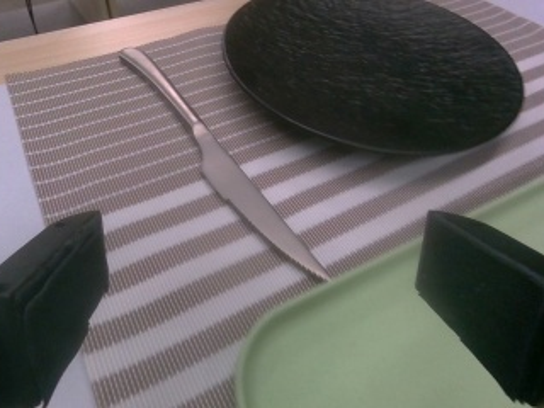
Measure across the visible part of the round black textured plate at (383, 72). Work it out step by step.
Physical size ≈ 19.7 cm
Edges: (235, 77), (521, 77)
Size in pixels = 521 - 235 = 286 px
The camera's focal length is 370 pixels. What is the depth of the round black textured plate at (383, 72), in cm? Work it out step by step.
Distance from the camera = focal length × physical size / size in pixels = 370 × 19.7 / 286 = 25.5 cm
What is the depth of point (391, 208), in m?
0.21
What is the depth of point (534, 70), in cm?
29.4
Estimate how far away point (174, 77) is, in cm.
27.3
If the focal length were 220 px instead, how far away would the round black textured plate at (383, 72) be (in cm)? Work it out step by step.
Distance from the camera = focal length × physical size / size in pixels = 220 × 19.7 / 286 = 15.2 cm
